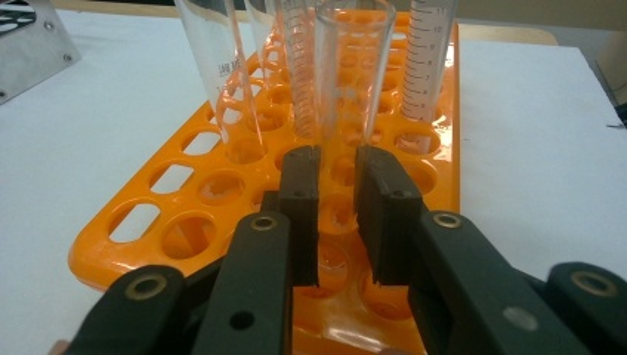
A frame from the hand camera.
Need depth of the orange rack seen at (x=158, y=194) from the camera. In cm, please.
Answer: ~12.0 cm.
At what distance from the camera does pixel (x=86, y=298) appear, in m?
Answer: ~0.144 m.
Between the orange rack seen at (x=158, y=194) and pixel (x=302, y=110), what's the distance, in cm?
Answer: ~6.2 cm.
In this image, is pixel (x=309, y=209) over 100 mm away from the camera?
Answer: Nope.
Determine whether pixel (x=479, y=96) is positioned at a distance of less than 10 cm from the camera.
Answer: Nope.
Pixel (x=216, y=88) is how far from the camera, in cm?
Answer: ~10.6 cm.
